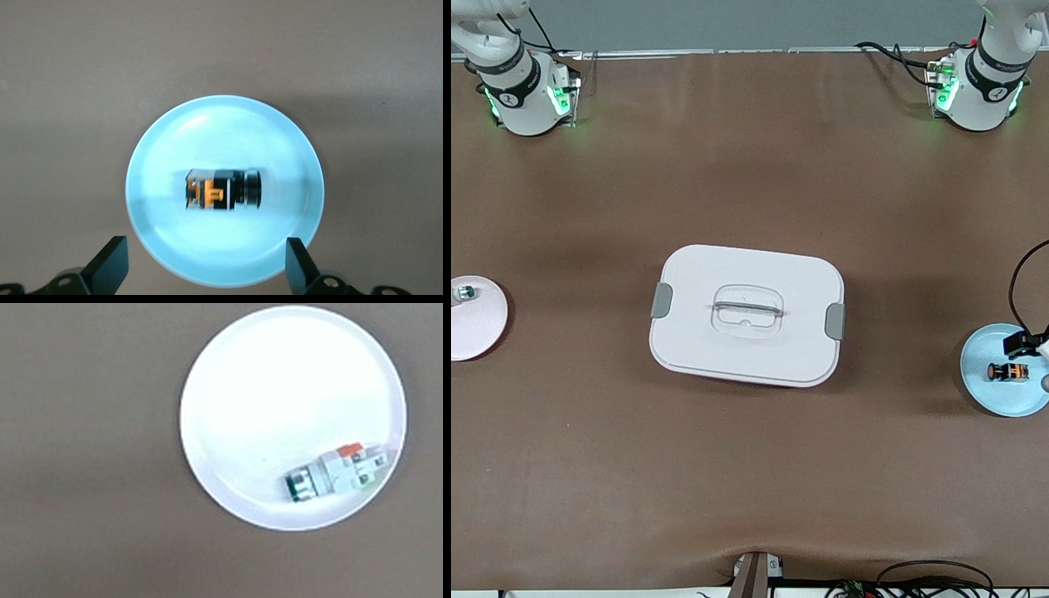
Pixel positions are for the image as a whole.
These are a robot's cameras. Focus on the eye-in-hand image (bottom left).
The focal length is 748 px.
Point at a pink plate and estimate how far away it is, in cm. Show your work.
Pixel: (243, 400)
Endpoints: (179, 418), (407, 418)
Size in pixels = 407 - 179 = 228 px
True size: about 18.7 cm
Distance from the camera = focal length * true size / size in pixels = 748 * 18.7 / 228 = 61.3 cm
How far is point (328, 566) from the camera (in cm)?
64.3
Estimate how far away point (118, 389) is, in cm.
62.5
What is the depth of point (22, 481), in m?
0.64
